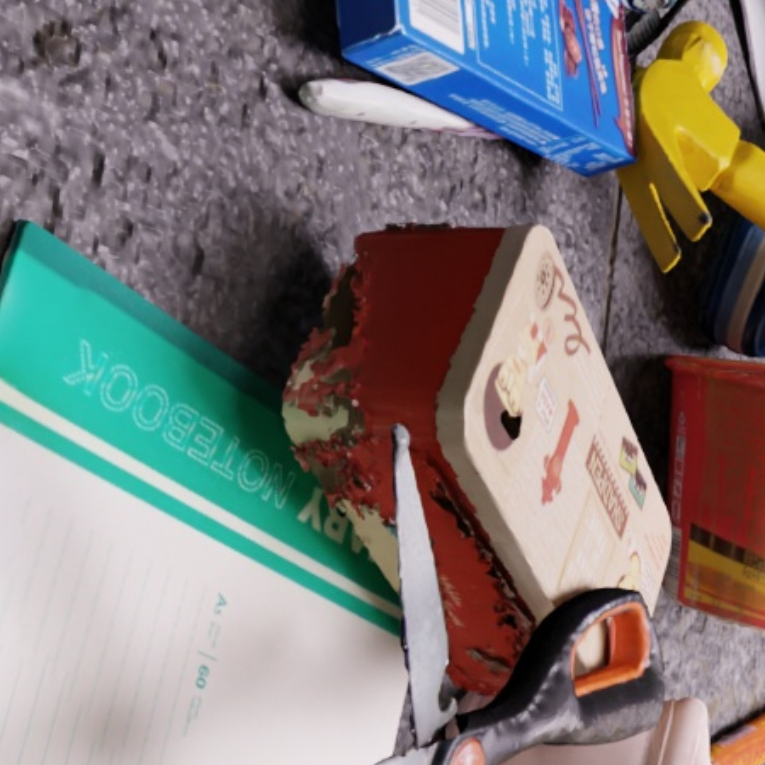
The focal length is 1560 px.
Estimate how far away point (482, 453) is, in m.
0.47
